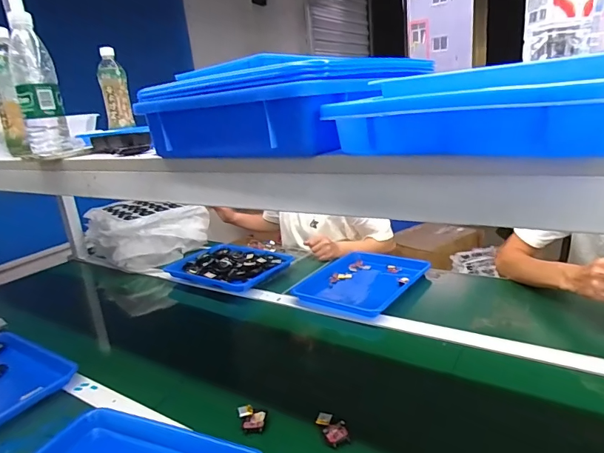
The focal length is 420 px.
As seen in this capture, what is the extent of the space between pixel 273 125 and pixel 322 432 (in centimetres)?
44.9

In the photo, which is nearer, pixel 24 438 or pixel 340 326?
pixel 24 438

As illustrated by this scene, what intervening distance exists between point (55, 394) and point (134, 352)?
1.04 m

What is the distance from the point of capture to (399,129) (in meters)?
0.32

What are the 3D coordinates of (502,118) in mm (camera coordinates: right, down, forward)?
(128, -69, 265)

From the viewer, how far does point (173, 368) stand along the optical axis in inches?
75.77

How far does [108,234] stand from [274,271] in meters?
0.54

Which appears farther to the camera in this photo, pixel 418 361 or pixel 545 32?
pixel 418 361

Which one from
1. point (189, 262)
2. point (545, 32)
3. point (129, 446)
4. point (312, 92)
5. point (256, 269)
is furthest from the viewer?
point (189, 262)

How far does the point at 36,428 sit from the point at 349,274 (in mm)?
721

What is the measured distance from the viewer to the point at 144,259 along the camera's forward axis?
4.259ft

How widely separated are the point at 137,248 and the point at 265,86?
1.07 m

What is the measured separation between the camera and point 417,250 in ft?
7.51

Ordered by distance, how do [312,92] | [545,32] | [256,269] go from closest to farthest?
[312,92]
[545,32]
[256,269]

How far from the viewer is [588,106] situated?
23.3 cm

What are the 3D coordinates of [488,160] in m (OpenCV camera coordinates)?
(0.141, -0.050, 0.315)

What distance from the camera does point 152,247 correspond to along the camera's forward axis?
1300 millimetres

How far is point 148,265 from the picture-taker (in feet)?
4.28

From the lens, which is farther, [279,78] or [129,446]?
[129,446]

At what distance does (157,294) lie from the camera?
1.34 m

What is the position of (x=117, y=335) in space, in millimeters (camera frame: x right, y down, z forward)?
(-698, 413, 1572)

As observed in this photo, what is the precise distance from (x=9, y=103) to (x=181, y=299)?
0.71 metres

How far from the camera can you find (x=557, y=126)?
0.814ft
